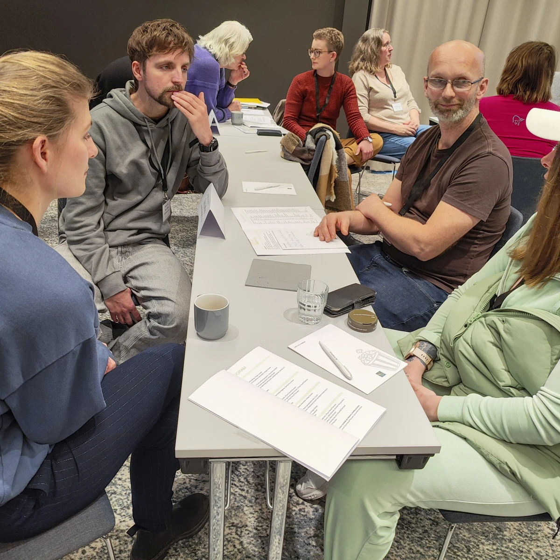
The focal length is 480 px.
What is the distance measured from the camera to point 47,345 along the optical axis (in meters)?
0.82

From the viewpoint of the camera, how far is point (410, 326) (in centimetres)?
176

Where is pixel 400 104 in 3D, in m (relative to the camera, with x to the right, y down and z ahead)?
(1.15, -1.68, 4.58)

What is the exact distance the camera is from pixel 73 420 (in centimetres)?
93

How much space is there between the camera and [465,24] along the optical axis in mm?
5590

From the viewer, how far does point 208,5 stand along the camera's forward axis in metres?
5.17

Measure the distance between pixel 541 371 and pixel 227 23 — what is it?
354 cm

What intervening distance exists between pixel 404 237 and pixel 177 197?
2944 mm

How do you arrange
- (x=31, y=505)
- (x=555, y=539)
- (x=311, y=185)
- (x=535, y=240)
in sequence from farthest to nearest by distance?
(x=311, y=185) → (x=555, y=539) → (x=535, y=240) → (x=31, y=505)

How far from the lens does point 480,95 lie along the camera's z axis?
186 centimetres

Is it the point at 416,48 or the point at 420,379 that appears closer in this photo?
the point at 420,379

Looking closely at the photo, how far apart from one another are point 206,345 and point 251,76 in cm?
519

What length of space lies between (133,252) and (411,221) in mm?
1111

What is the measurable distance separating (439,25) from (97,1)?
3.80m

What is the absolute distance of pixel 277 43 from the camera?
550 cm

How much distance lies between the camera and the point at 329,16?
5.44 meters

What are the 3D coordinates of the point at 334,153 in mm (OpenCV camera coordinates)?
(317, -736, 2799)

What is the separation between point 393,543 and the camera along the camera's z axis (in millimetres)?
1495

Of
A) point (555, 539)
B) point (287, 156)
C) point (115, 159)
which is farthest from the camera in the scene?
point (287, 156)

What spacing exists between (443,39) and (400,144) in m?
2.23

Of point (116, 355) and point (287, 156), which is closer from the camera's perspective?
point (116, 355)

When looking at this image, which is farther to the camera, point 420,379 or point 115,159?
point 115,159

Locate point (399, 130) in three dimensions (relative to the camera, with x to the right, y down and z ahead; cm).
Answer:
(110, -138, 443)
